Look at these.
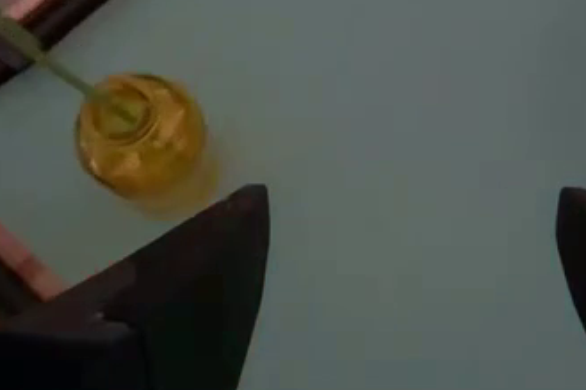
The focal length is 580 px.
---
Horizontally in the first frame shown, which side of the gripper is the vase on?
left
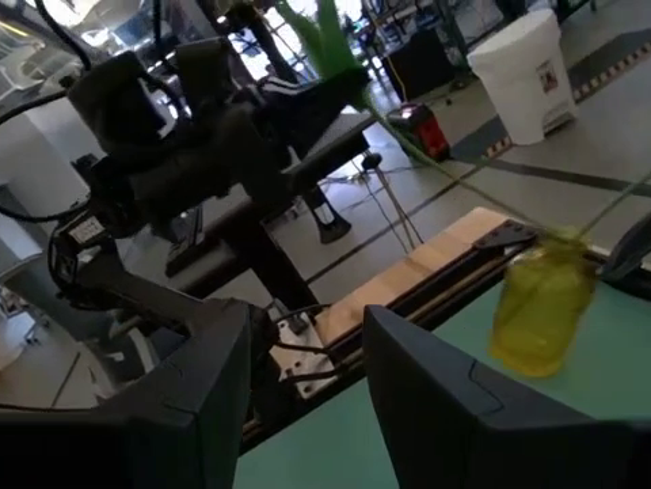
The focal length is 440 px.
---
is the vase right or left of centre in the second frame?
right
